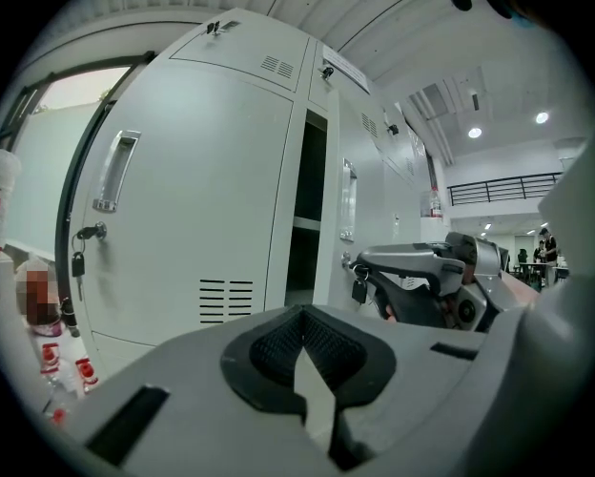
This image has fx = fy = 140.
### Tell me how far into the scene the tag at x=359, y=289 sits, measured from the camera. (in cm)
Approx. 15.7 cm

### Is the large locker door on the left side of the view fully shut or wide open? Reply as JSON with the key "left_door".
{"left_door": "shut"}

### How far does point x=205, y=178 lie from the point of view of this shot (cm)?
Approx. 15.0 cm

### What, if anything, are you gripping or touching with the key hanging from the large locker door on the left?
Nothing; the key hangs from its lock.

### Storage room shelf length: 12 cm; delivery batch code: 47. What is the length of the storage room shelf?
12 cm

### How far away from the viewer does point x=234, y=193 sit (cm)?
Approx. 16.8 cm

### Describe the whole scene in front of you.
You are facing a bank of light grey metal lockers with handles, vents and keys hanging from the locks. Some bottles with red caps are at the lower left, and a grey and black mechanical device is at the right. Behind it is a bright indoor space with ceiling lights, a railing and people in the distance.

### camera to point x=175, y=260 distance pls
(in cm)
Approx. 13.6 cm

